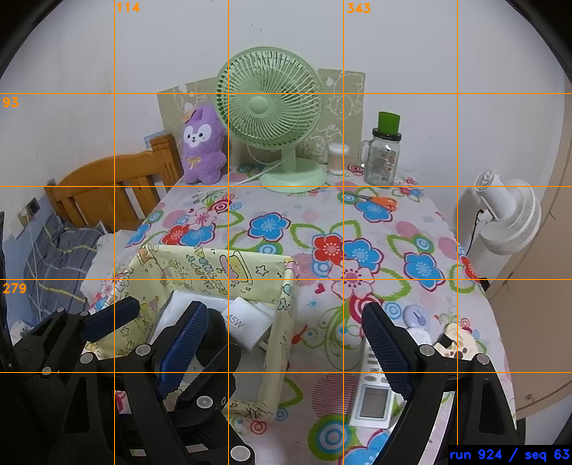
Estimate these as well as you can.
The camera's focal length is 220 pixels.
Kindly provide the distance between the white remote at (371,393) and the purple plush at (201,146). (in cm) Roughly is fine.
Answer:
about 60 centimeters
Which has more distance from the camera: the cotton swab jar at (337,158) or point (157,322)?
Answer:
the cotton swab jar at (337,158)
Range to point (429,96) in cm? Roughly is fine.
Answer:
about 42 centimeters
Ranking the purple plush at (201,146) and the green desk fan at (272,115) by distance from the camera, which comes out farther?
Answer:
the purple plush
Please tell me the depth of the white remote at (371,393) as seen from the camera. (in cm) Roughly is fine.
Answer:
about 18 centimeters
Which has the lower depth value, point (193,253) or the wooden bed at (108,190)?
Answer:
point (193,253)
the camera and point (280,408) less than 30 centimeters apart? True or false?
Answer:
true
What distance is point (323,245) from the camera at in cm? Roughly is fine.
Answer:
about 37 centimeters
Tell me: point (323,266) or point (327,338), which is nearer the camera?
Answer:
point (327,338)
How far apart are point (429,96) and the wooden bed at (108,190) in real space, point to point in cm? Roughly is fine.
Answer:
about 116 centimeters
